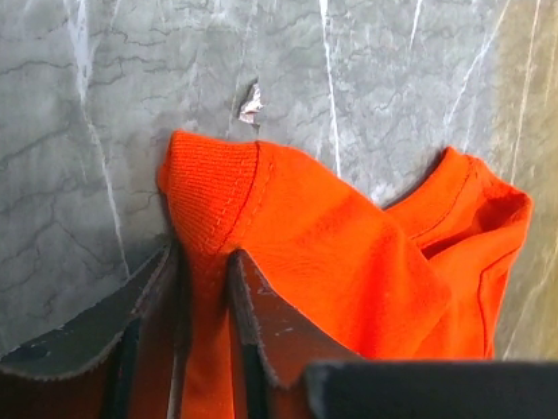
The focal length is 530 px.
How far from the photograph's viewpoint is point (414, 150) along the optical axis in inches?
9.95

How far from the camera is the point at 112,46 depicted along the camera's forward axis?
131mm

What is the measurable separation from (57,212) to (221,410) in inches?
3.06

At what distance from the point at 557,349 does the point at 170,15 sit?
1.499ft

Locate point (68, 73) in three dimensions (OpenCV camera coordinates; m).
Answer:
(-0.051, -0.033, 0.122)

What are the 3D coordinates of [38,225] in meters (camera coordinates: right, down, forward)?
(-0.058, 0.004, 0.121)

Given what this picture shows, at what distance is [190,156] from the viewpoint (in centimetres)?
14.6

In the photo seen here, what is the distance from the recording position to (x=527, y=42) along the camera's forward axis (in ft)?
1.14

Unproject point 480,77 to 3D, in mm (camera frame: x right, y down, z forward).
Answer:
(110, -73, 300)

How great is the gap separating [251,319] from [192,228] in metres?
0.06

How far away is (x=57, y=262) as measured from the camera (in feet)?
0.41

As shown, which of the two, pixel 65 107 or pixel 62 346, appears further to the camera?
pixel 65 107

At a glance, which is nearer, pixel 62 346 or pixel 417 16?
pixel 62 346

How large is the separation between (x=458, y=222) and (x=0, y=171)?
0.21 m

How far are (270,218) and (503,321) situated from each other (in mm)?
262

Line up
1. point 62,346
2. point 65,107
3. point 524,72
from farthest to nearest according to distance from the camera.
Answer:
point 524,72, point 65,107, point 62,346

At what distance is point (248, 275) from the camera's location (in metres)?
0.12

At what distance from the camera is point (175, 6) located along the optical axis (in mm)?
144

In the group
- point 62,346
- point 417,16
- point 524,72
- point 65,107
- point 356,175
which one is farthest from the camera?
point 524,72

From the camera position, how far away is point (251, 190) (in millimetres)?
153

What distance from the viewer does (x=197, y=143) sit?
14.8cm

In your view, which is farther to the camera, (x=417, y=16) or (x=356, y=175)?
(x=417, y=16)
